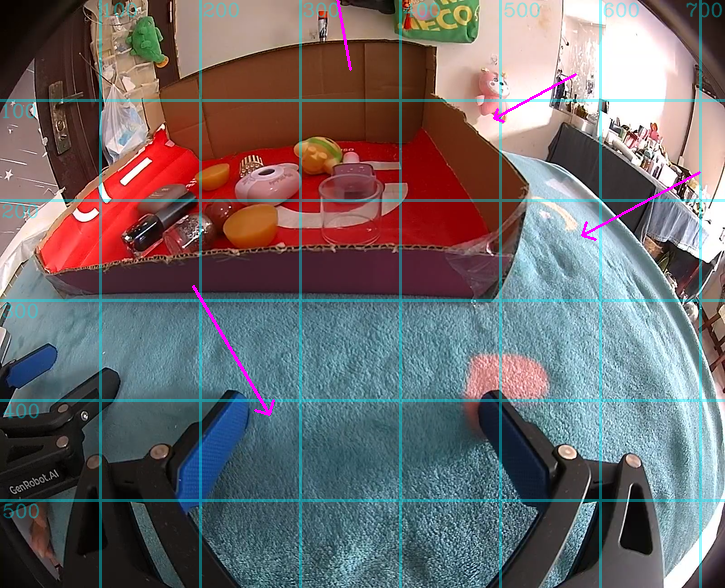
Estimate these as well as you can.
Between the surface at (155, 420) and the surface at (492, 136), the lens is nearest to the surface at (155, 420).
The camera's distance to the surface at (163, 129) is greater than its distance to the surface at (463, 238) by 85mm.
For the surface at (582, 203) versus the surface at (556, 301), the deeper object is the surface at (582, 203).
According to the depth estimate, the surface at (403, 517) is 79mm from the camera.
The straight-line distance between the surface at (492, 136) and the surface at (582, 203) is 1062mm.
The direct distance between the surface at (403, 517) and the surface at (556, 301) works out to 147mm.
